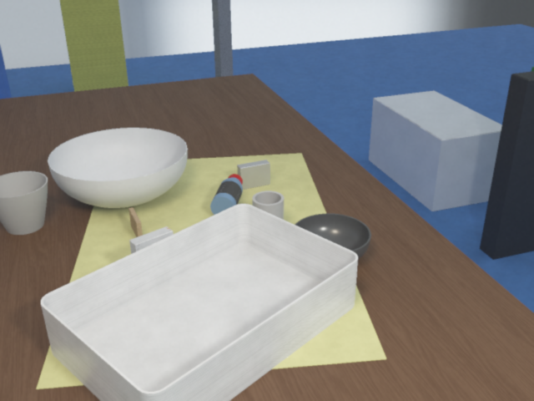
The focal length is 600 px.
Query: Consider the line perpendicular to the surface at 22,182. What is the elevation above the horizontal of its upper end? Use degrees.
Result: 12
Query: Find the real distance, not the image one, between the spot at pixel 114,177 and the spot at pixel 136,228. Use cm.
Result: 24.4
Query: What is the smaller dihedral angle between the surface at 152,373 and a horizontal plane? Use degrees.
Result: 0
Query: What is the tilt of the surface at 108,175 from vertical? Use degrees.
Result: 60
